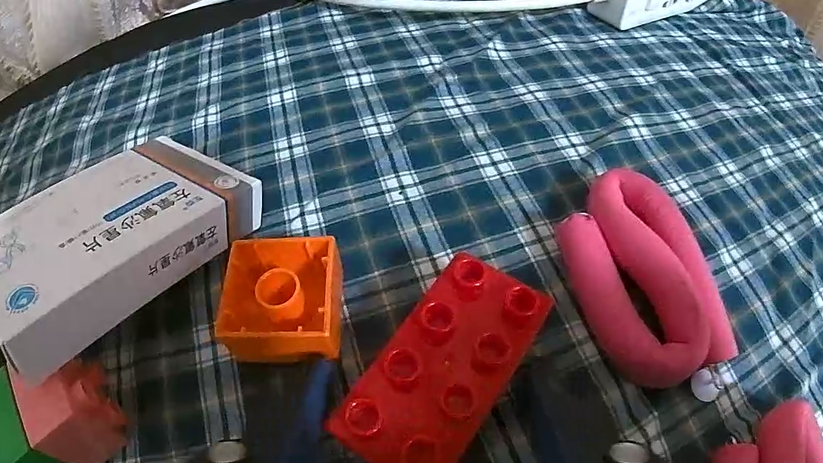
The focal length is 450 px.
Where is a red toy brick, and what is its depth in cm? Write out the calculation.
Pixel: (414, 414)
Edges: (394, 335), (494, 403)
Span in pixels = √((494 - 394)² + (403 - 335)²) = 121 px
True span ≈ 3.0 cm
Depth = focal length · true span / span in pixels = 450 · 3.0 / 121 = 11.2 cm
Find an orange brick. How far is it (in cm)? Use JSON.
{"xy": [283, 287], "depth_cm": 12.2}
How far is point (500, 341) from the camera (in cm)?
11.3
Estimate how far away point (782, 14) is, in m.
0.289
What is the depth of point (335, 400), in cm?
12.2
